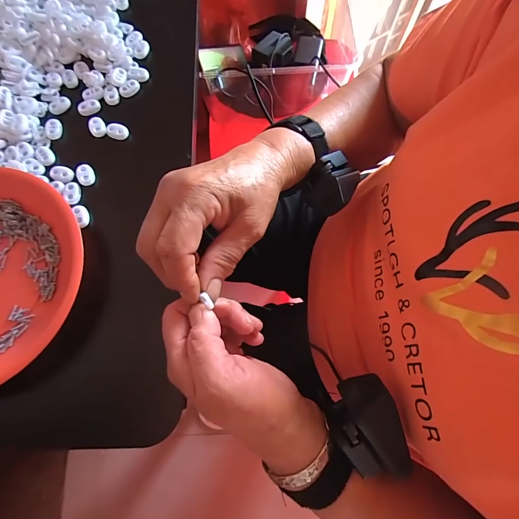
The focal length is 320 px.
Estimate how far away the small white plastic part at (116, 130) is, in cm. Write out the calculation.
Endpoints: (106, 132), (129, 132)
Real span ≈ 2.3 cm
Span in the image = 129 - 106 = 23 px
Depth = focal length · real span / span in the image = 320 · 2.3 / 23 = 32.0 cm
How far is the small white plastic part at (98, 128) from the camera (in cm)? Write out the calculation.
Endpoints: (97, 116), (97, 137)
Real span ≈ 2.1 cm
Span in the image = 137 - 116 = 21 px
Depth = focal length · real span / span in the image = 320 · 2.1 / 21 = 32.0 cm
